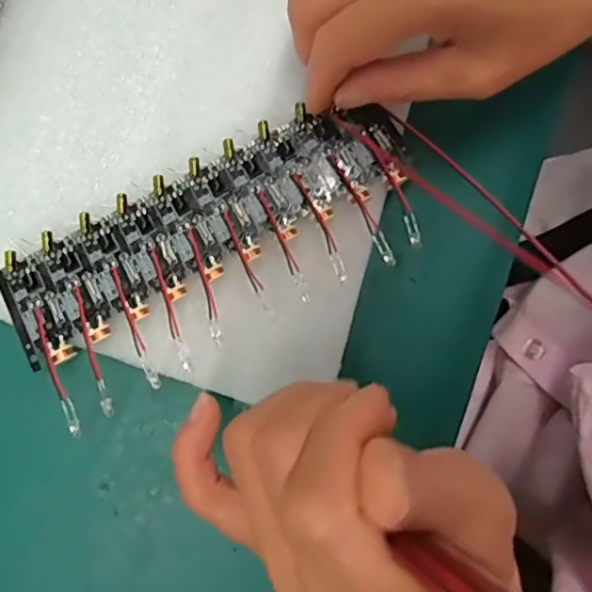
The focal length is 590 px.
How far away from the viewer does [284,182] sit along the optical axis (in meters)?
0.225

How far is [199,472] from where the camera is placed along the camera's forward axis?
172 mm

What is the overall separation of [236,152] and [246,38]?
0.170 ft

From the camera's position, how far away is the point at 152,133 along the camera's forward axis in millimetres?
224

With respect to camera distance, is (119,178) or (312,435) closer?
(312,435)

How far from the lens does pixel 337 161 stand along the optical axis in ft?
0.747

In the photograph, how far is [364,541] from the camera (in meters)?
0.132

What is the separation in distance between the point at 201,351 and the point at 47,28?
0.486ft

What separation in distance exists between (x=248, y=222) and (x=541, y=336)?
8.37 inches

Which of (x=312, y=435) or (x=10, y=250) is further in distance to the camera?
(x=10, y=250)

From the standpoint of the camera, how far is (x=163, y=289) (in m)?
0.215

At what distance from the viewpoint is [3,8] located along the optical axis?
0.217 m

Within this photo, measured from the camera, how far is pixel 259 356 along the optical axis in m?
0.226

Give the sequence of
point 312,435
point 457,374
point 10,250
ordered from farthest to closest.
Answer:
point 457,374, point 10,250, point 312,435

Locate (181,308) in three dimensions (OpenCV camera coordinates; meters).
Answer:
(-0.045, 0.004, 0.223)

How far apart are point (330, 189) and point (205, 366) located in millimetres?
83

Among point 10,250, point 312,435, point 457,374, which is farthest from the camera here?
point 457,374

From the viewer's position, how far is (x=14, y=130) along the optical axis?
0.719 ft

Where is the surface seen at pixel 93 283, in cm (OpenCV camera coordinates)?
(-7.7, -0.4, 21.6)

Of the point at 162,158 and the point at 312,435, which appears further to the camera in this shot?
the point at 162,158

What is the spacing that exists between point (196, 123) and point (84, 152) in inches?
1.84

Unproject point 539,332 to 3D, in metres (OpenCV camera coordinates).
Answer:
(0.135, 0.018, 0.361)

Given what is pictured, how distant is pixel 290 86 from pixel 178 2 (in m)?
0.061
